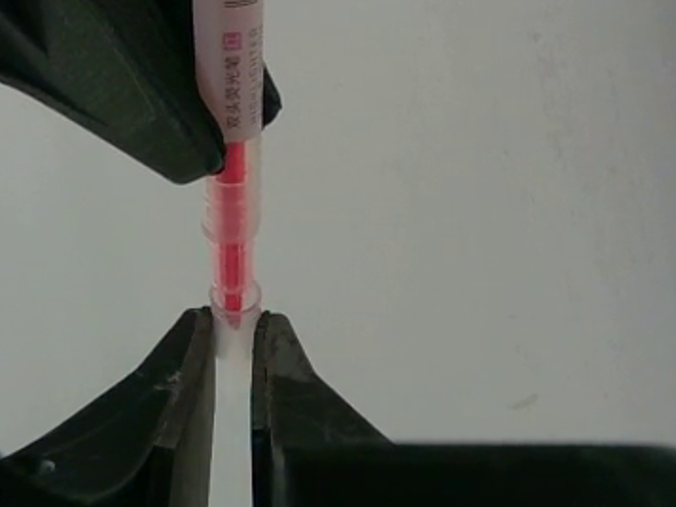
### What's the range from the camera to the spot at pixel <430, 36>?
0.669 m.

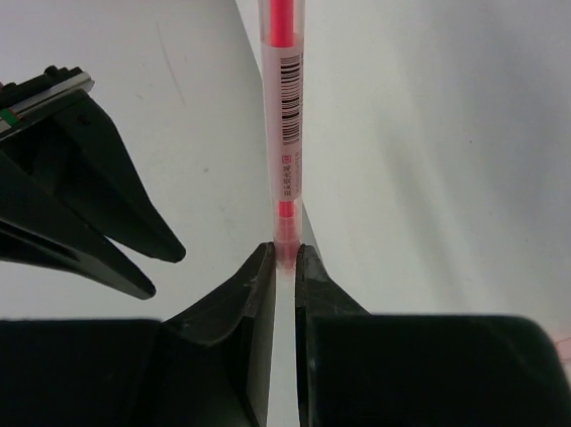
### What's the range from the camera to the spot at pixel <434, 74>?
0.225 m.

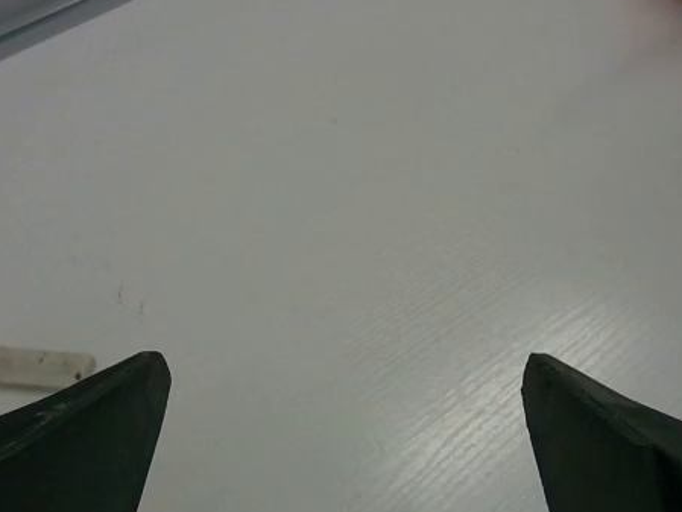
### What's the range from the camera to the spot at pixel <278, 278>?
0.359 m.

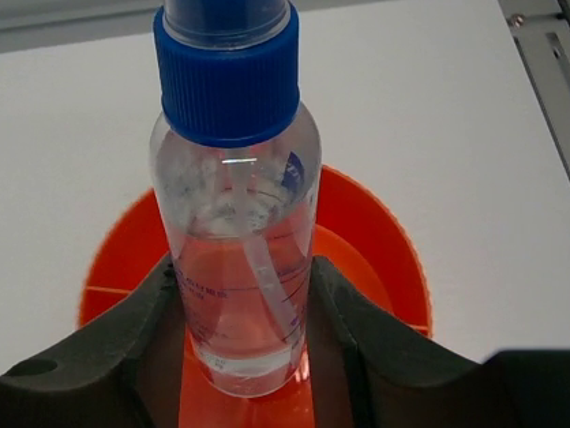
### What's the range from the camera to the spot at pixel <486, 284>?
0.322 m.

